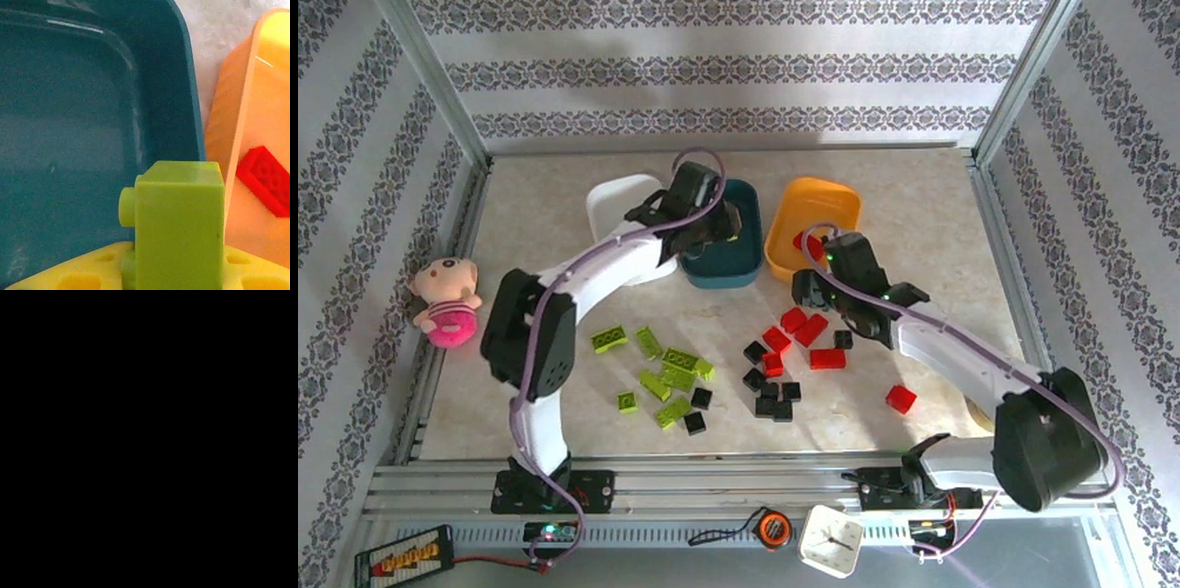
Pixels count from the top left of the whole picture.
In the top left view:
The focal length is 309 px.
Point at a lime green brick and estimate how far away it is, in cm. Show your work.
Position in the image: (178, 248)
Edges: (134, 246), (223, 246)
Span in the image = 223 - 134 = 89 px
Physical span ≈ 1.6 cm
Depth = focal length × physical span / span in the image = 309 × 1.6 / 89 = 5.6 cm
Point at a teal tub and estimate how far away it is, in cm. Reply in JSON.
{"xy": [42, 114], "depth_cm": 21.3}
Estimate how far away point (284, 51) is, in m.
0.301
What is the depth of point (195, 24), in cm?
29.7
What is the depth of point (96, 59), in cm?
23.8
